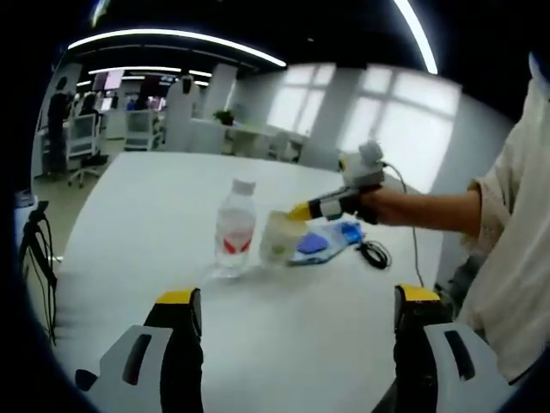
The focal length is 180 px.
Operator: From this photo, how wide is the bottle at x=235, y=228, in mm? Number only.
Robot: 62
